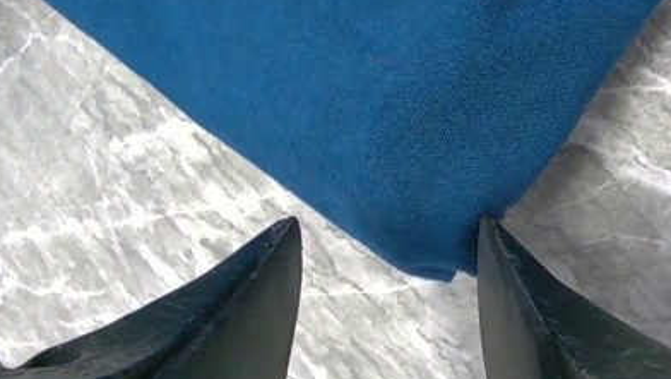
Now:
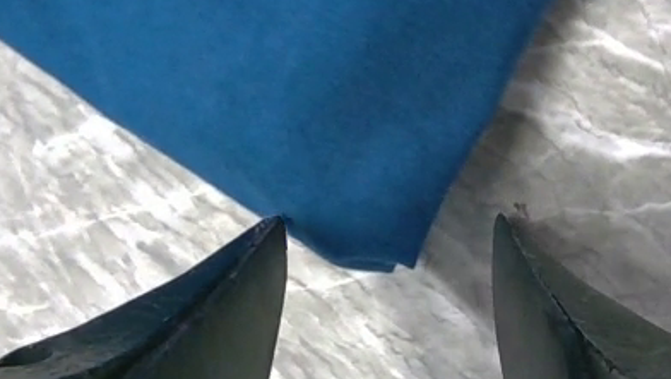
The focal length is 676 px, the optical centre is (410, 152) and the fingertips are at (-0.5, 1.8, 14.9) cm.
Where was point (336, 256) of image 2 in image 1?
[402, 263]
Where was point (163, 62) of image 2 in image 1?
[260, 77]
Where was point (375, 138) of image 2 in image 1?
[455, 159]
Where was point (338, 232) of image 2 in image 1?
[408, 241]
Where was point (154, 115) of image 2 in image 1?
[245, 123]
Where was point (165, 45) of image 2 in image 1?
[264, 62]
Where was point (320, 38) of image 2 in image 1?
[416, 68]
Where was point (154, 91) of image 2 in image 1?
[246, 101]
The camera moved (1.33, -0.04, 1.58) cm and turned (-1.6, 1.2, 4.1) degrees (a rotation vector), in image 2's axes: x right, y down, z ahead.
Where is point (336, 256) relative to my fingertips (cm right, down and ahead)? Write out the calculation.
In image 1: (402, 263)
Lens distortion: small
Without the rotation = (402, 263) rotated by (1.6, -1.2, -4.1) degrees = (395, 245)
Parallax in x = 395 - 336 = 59 px
Pixels from centre = 395 - 410 = -15 px
Depth = (focal length * move right - pixels from centre * move ahead) / parallax = (676 * 1.33 - (-15) * 1.58) / 59 = (899.08 - (-23.7)) / 59 = 922.78 / 59 = 15.6 cm
Right of the camera = (x - centre x) * depth / focal length = (336 - 410) * 15.6 / 676 = -1.7 cm
Down from the camera = (y - centre y) * depth / focal length = (256 - 152) * 15.6 / 676 = 2.4 cm
Offset = (right, down, depth) - fingertips = (-1.7, 2.4, 15.6) - (-0.5, 1.8, 14.9) = (-1.2, 0.6, 0.7) cm
If I closed now, would that point be between the fingertips? yes
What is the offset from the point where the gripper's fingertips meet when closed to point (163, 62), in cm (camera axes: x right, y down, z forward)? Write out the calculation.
In image 1: (260, 77)
Lens distortion: small
Without the rotation = (260, 77) rotated by (1.6, -1.2, -4.1) degrees = (239, 69)
Parallax in x = 239 - 163 = 76 px
Pixels from centre = 239 - 410 = -171 px
Depth = (focal length * move right - pixels from centre * move ahead) / parallax = (676 * 1.33 - (-171) * 1.58) / 76 = (899.08 - (-270.18)) / 76 = 1169.26 / 76 = 15.4 cm
Right of the camera = (x - centre x) * depth / focal length = (163 - 410) * 15.4 / 676 = -5.6 cm
Down from the camera = (y - centre y) * depth / focal length = (62 - 152) * 15.4 / 676 = -2.1 cm
Offset = (right, down, depth) - fingertips = (-5.6, -2.1, 15.4) - (-0.5, 1.8, 14.9) = (-5.1, -3.9, 0.5) cm
If I closed now, would that point be between the fingertips? no
